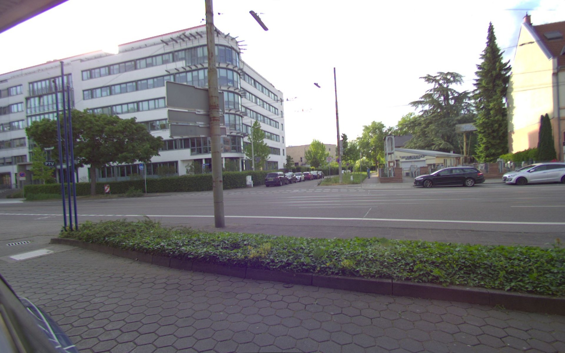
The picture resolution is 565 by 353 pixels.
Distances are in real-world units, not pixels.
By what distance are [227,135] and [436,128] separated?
69.9 m

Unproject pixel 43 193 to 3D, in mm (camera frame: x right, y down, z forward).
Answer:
(-32095, 2368, 40242)

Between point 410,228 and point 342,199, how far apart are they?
8.71m

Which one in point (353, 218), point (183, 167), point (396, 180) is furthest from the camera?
point (183, 167)

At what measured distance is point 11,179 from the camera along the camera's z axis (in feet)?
178

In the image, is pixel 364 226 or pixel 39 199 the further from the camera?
pixel 39 199

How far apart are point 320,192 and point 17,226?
1827 centimetres

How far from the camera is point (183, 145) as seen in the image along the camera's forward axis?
4267 centimetres

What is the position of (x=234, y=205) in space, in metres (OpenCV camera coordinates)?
(-2.48, 1.68, 16.83)

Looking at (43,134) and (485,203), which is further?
(43,134)

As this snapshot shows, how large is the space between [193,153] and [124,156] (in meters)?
15.8

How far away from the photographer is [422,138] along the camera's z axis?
2999 inches

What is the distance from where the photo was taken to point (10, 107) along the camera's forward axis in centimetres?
5388

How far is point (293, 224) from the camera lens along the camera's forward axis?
10003mm

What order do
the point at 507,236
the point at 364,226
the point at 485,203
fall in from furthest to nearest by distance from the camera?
the point at 485,203, the point at 364,226, the point at 507,236

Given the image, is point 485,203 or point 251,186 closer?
point 485,203

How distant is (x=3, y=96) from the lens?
54725mm

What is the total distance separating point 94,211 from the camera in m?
18.1

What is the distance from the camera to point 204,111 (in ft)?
30.7

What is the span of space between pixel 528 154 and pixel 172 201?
3348 centimetres

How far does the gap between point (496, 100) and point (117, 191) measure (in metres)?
48.8

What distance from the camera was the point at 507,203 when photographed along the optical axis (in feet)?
37.9

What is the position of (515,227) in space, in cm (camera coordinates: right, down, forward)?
(632, 134, 782)
